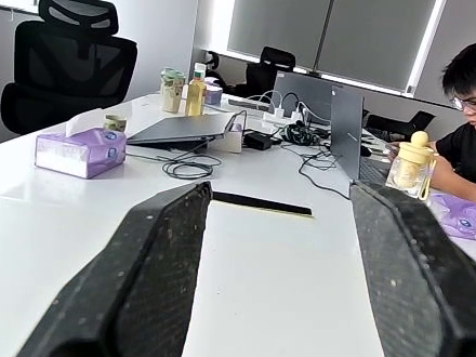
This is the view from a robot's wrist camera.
### Which side of the image, left or right, is nearer to the bottle at [415, 160]?
Right.

### With pixel columns counted from the left edge, is the centre column minus the bottle at [415, 160]'s column negative or positive?
Negative.

